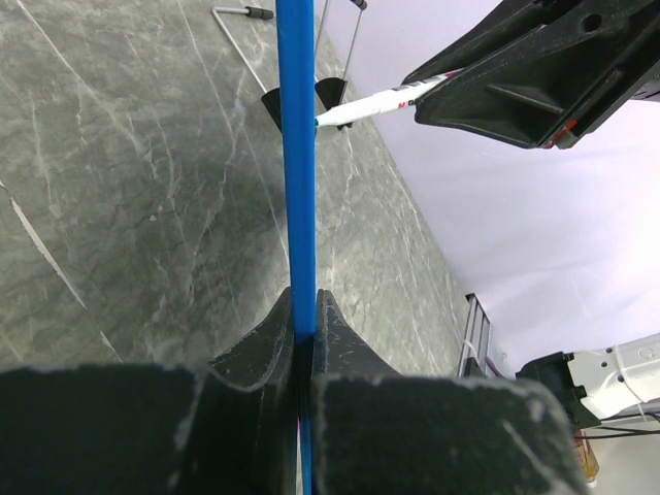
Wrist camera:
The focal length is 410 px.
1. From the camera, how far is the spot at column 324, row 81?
54.9 cm
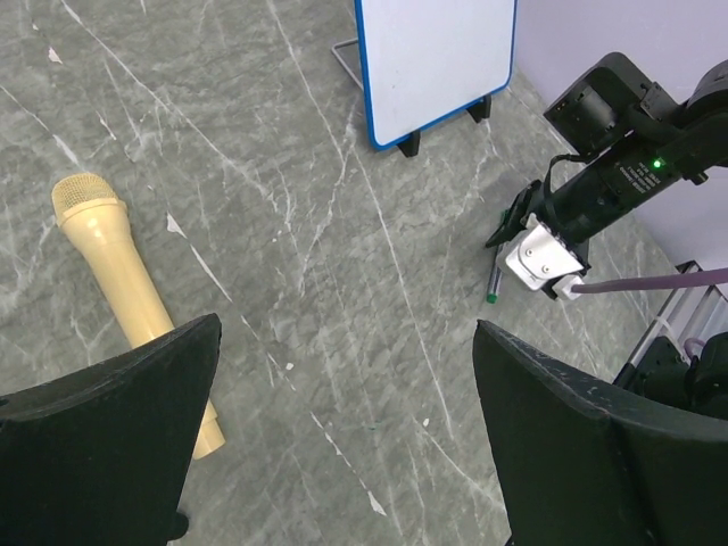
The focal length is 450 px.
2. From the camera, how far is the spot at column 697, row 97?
31.7 cm
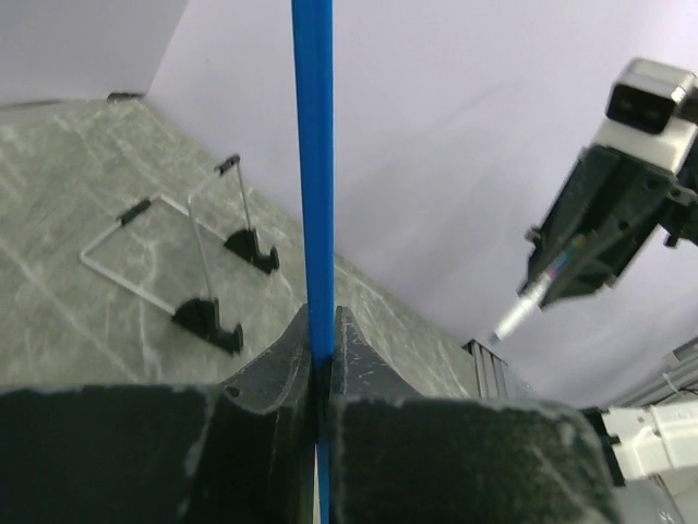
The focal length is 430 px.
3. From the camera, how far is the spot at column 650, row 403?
76.2 cm
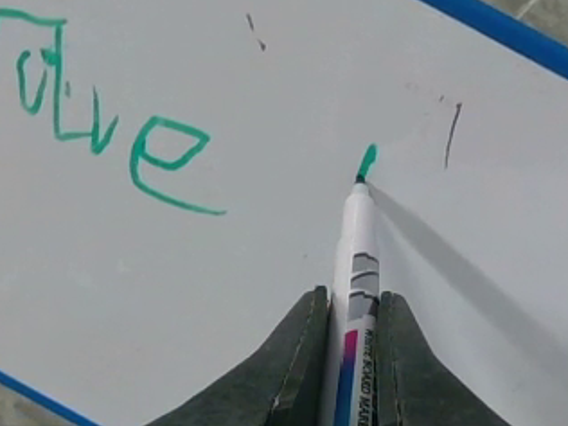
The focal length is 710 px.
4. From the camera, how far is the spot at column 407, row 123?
18.6 cm
